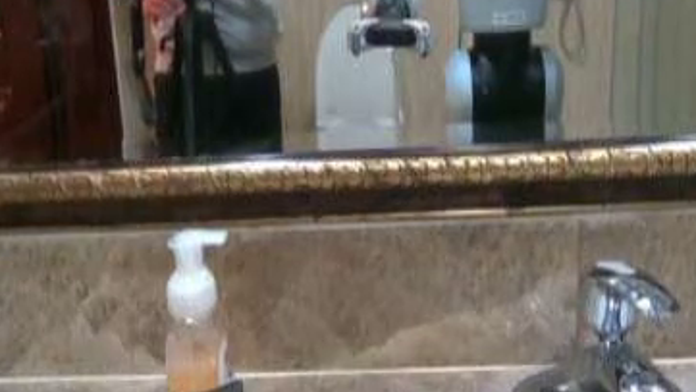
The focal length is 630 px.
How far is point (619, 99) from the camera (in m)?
2.43
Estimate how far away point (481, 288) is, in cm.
52.6
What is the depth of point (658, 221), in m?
0.51
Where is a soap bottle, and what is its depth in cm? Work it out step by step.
Location: (195, 346)
Edge pixels: (172, 318), (220, 318)
Size in the image = 220 − 172 = 48 px
True size ≈ 3.3 cm
Distance = focal length × true size / size in the image = 630 × 3.3 / 48 = 43.3 cm
